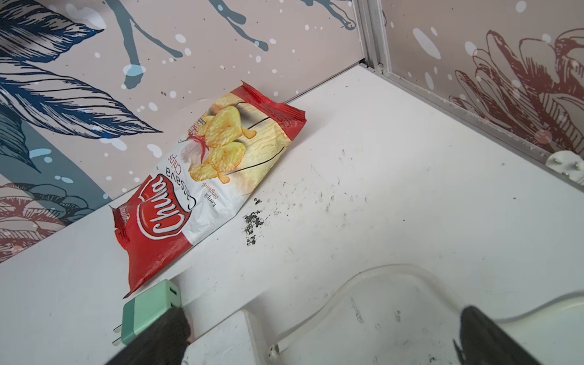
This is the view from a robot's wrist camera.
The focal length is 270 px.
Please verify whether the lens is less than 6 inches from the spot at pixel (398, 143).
No.
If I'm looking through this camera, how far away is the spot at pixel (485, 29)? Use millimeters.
Somewhere near 283 millimeters.
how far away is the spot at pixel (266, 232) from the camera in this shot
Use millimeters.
The depth is 329 millimeters.
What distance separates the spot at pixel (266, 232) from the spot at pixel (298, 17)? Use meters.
They're about 0.365 meters apart.
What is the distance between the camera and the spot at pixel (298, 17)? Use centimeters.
It's roughly 47.8 centimeters from the lens.
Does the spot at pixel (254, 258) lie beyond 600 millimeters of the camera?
No.
